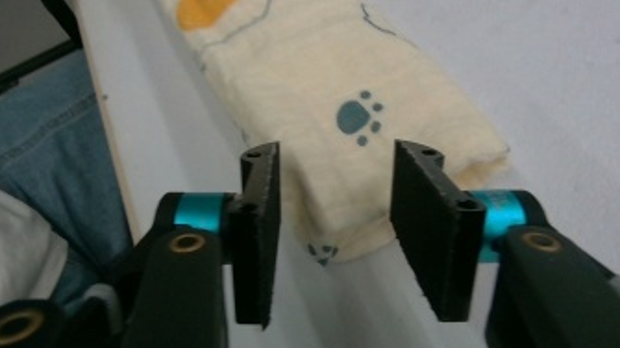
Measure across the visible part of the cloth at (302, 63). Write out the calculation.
Real size ≈ 7.1 cm
Opposite edges: (227, 108), (380, 17)
Size in pixels = √((380 - 227)² + (108 - 17)²) = 178 px
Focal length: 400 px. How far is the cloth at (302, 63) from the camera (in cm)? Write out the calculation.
Distance = focal length · real size / size in pixels = 400 · 7.1 / 178 = 16.0 cm
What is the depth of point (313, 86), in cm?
14.6
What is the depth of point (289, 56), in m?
0.158
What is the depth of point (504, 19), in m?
0.163
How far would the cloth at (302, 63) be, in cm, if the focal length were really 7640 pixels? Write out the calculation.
Distance = focal length · real size / size in pixels = 7640 · 7.1 / 178 = 304.7 cm
